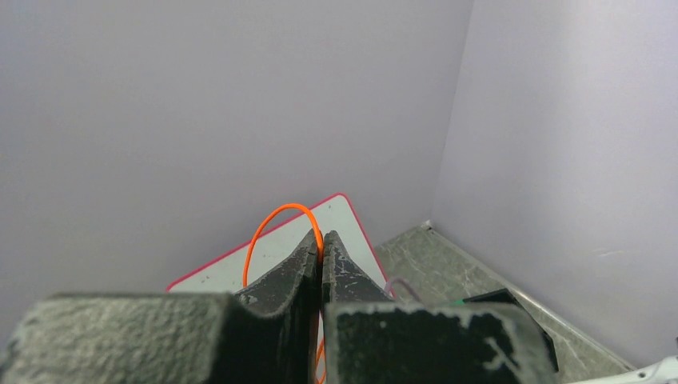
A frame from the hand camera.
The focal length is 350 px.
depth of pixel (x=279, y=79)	61 cm.
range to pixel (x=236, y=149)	62 cm.
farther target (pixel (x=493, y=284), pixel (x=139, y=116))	Pixel (x=493, y=284).
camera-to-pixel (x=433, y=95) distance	88 cm.
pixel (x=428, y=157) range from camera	98 cm.
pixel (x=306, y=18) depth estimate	59 cm.
